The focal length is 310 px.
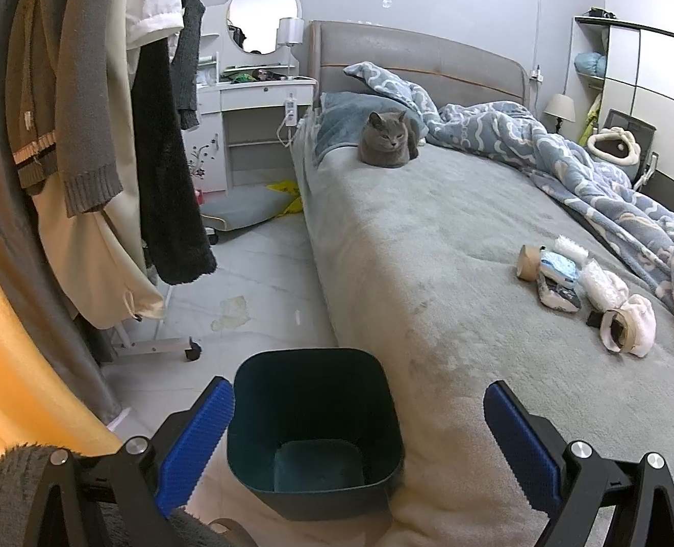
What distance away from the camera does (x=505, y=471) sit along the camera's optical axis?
180 millimetres

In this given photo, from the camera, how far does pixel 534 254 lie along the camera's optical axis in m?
0.338

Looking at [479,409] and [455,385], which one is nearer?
[479,409]

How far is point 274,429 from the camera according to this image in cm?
55.0

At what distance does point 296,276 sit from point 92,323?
0.718 metres

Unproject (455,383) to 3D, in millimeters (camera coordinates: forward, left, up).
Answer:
(264, -109, -101)

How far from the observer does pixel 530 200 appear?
0.662 metres

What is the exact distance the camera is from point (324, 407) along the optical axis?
54.2 cm

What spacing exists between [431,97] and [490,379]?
1838 millimetres

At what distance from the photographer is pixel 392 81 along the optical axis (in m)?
1.243

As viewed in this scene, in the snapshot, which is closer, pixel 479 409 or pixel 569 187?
pixel 479 409

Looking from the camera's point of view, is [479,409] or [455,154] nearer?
[479,409]

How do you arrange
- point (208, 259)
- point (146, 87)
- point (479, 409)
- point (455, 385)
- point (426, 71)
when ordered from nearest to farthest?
1. point (479, 409)
2. point (455, 385)
3. point (146, 87)
4. point (208, 259)
5. point (426, 71)

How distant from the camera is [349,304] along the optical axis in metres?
0.588

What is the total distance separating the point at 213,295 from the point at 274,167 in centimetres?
106.0

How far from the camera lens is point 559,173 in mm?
686

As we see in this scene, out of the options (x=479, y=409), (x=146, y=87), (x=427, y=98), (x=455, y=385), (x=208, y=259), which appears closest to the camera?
(x=479, y=409)

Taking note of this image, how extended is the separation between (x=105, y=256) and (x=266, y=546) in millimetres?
589

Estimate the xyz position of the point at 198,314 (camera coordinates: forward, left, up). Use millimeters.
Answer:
(928, 443, -124)

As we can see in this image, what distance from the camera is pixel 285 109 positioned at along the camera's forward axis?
144.8 cm

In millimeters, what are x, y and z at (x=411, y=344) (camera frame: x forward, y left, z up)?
(340, -84, -80)

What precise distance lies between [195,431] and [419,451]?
0.918 feet

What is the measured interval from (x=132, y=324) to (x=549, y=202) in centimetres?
127.1
